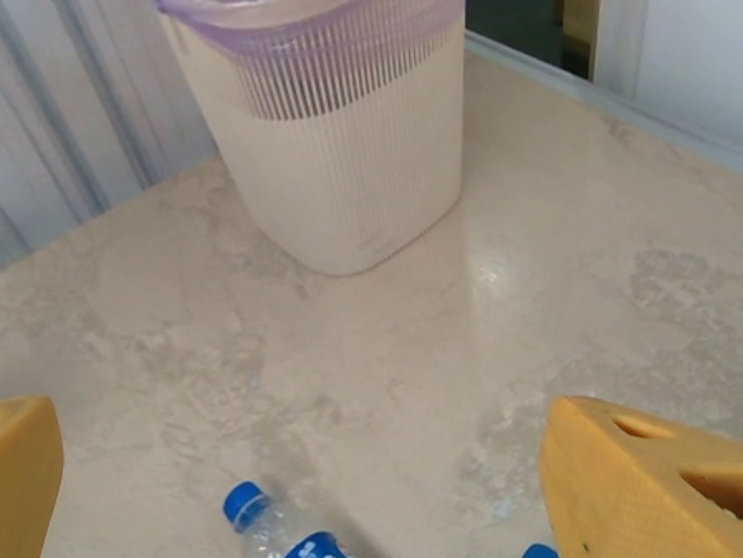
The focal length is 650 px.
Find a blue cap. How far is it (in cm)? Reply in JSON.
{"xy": [242, 505], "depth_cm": 45.0}
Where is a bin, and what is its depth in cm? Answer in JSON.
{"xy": [326, 83], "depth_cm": 48.3}
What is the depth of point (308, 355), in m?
0.577
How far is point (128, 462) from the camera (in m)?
0.537
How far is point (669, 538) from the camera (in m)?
0.063
